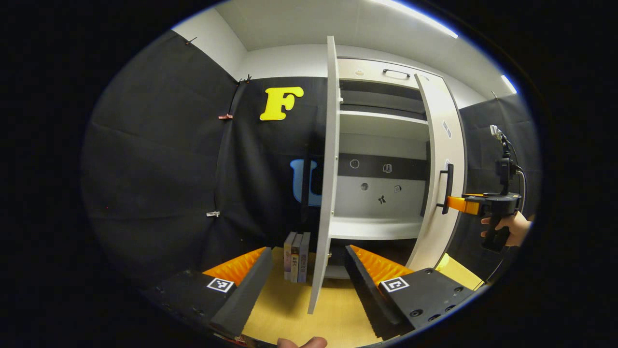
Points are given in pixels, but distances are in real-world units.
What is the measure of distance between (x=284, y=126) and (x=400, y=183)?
74.7 centimetres

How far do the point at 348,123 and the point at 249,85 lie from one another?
85.4 centimetres

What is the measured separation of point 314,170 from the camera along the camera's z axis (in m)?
0.864

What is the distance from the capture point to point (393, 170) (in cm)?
67.5

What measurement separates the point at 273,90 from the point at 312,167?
0.677m

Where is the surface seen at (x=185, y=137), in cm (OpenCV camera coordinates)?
(-59.0, -21.6, 54.3)

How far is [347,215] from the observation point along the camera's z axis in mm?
687

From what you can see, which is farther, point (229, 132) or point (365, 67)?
point (229, 132)

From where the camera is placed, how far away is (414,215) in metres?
0.652

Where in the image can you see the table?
(285,309)

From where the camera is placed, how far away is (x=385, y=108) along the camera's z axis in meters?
0.656

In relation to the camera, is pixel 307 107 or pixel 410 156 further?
pixel 307 107

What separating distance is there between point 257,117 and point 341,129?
0.549m

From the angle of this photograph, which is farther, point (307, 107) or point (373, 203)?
point (307, 107)

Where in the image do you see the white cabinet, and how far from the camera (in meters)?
(381, 227), 0.516 meters

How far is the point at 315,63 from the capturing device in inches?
36.24

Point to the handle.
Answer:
(448, 188)

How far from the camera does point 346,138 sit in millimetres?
712

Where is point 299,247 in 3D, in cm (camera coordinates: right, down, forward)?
(-3.4, 28.9, 50.5)

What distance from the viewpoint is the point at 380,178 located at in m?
0.687
